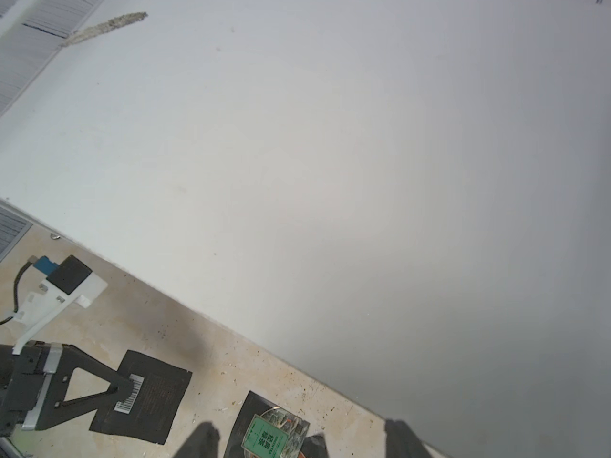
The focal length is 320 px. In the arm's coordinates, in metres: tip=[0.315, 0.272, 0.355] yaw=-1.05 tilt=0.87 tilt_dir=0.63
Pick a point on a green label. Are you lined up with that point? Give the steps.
Green label: pixel (263, 440)
Going straight down, the gripper lands at: (308, 425)
Gap right in the picture ≈ -0.093 m
Gap up in the picture ≈ -0.044 m
Picture right, in the arm's axes = (cos(yaw), sin(yaw)) = (cos(-1.05), sin(-1.05)) = (0.498, -0.867)
Picture up, in the arm's axes = (-sin(yaw), cos(yaw)) = (0.867, 0.498)
Move = gap right · picture right + gap up · picture up = -0.093 · (0.498, -0.867) + (-0.044) · (0.867, 0.498) = (-0.084, 0.059) m
Target = tip + move = (0.315, 0.272) + (-0.084, 0.059) = (0.231, 0.331) m
Length of the move = √((-0.084)² + 0.059²) = 0.103 m
Lined up (within 0.02 m)? 0.103 ≥ 0.02, so no
